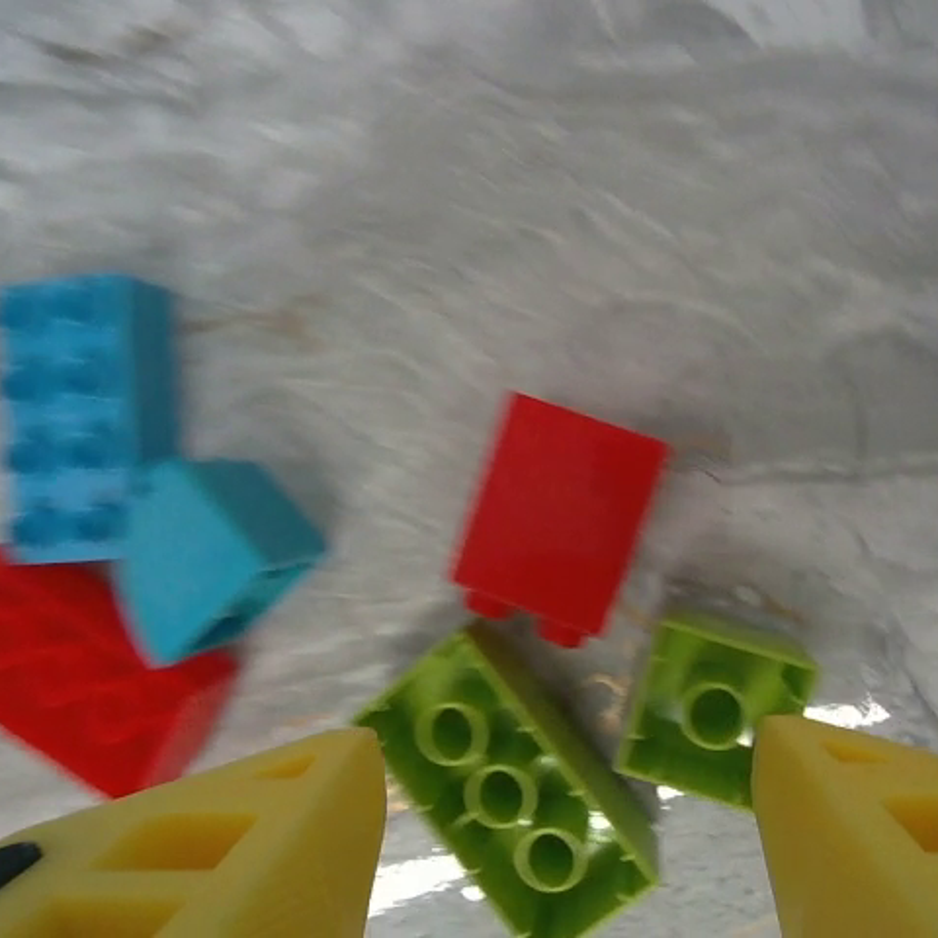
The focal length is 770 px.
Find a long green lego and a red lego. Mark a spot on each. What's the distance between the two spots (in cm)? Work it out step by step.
Long green lego: at (507, 782), depth ≈ 15.9 cm
Red lego: at (557, 511), depth ≈ 14.1 cm
Offset across the image ≈ 5.9 cm
Depth offset = 15.9 − 14.1 = 1.8 cm
Straight-line distance = √(offset across the image² + depth offset²) = √(5.9² + 1.8²) = 6.2 cm
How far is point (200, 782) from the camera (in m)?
0.075
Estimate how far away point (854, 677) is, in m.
0.165
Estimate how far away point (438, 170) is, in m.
0.176
